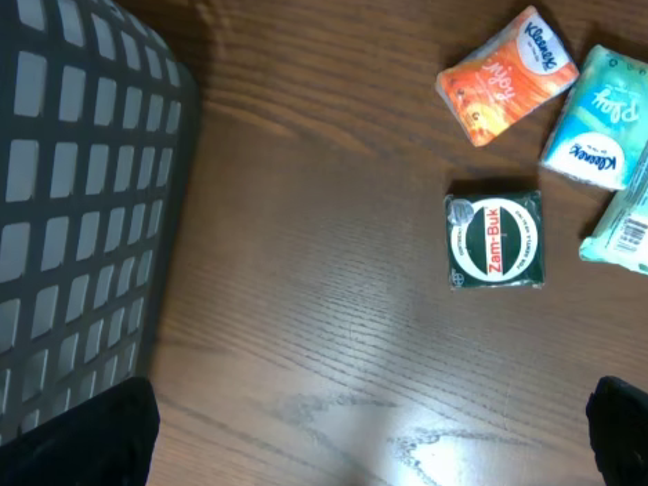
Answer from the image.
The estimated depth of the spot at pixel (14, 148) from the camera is 189 mm.
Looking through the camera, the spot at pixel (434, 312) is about 328 mm away.
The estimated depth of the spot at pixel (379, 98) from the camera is 317 mm.
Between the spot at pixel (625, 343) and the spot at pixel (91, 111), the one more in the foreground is the spot at pixel (91, 111).
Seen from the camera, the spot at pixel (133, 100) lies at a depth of 255 mm.
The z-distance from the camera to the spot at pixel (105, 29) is 231 mm.
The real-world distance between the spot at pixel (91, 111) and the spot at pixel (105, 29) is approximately 42 mm.
